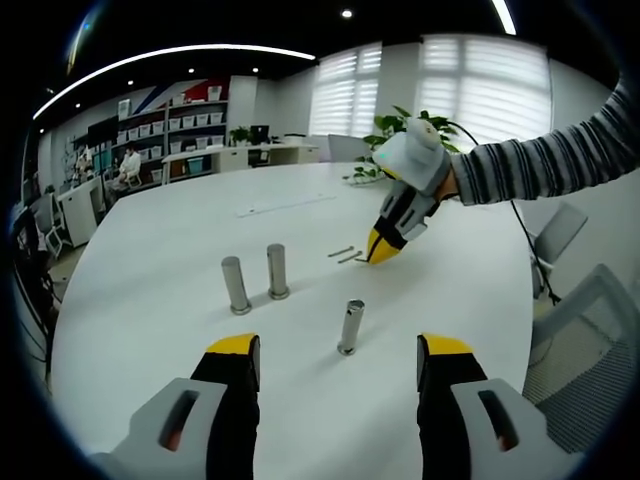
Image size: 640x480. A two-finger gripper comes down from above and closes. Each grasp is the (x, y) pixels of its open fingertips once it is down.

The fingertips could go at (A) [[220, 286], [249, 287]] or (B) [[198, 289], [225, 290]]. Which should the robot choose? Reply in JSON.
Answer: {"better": "A", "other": "finger_hits_object"}

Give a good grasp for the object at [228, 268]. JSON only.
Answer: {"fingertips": [[217, 289], [253, 281]]}

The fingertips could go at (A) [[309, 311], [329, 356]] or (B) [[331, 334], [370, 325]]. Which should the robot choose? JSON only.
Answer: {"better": "B", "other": "misses"}

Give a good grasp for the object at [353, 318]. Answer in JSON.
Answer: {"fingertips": [[316, 336], [380, 321]]}

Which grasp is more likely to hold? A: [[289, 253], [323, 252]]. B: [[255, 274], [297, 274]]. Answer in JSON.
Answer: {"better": "B", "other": "misses"}

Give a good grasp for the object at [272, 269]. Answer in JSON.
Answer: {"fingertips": [[256, 275], [297, 267]]}

